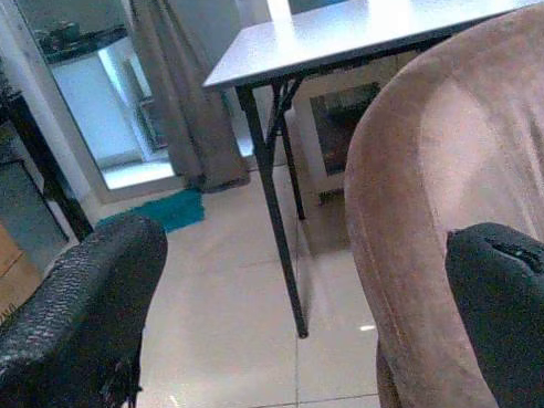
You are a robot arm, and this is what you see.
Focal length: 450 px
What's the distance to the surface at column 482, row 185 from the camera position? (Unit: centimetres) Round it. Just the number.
54
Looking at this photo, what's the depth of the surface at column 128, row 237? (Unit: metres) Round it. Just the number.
0.08
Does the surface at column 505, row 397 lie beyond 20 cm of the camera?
no
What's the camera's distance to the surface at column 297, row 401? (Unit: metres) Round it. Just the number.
1.03
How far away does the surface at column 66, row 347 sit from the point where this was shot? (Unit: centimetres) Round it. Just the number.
6
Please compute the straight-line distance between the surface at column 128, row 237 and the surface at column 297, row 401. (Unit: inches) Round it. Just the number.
41
